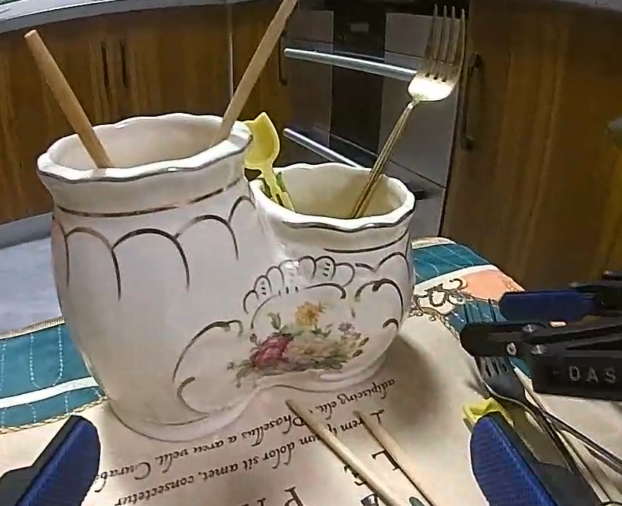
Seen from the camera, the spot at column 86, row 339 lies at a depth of 16 centimeters.
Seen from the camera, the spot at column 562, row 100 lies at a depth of 51 centimeters.
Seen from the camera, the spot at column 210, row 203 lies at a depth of 16 centimeters.
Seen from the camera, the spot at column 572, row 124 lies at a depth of 51 centimeters.
